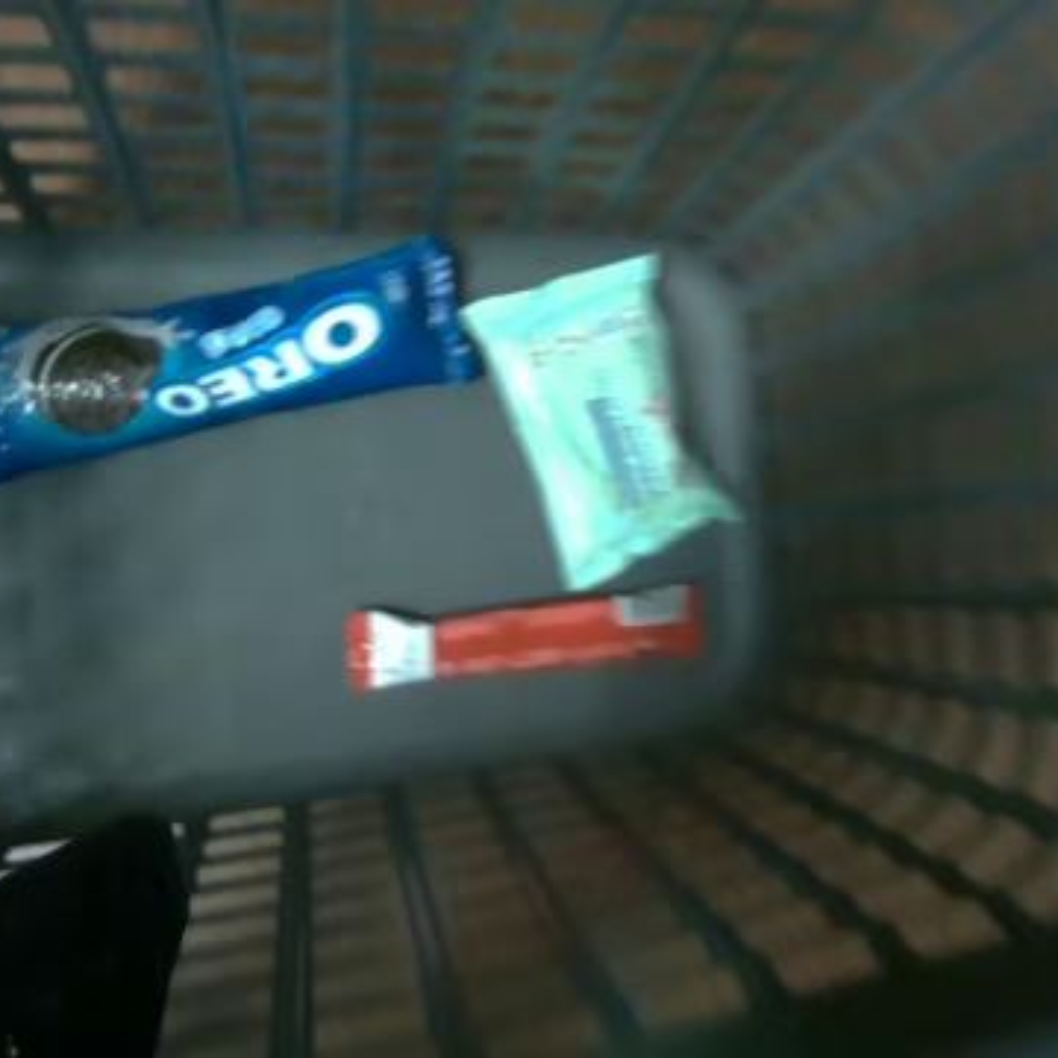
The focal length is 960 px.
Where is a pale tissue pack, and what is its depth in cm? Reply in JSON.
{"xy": [574, 336], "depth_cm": 41.0}
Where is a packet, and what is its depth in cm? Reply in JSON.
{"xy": [66, 392], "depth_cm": 34.5}
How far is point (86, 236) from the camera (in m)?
0.367
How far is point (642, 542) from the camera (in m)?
0.415
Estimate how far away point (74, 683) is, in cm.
36.7
